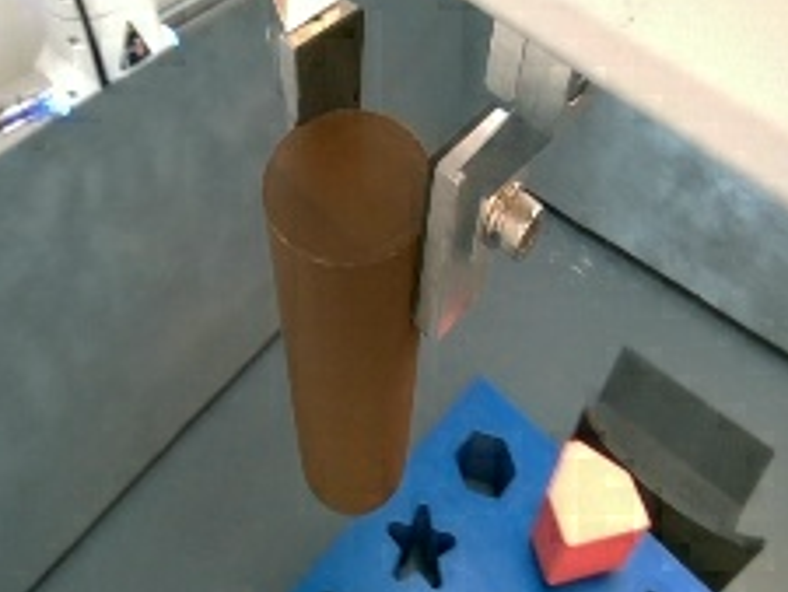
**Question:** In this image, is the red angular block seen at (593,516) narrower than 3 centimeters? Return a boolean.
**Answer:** False

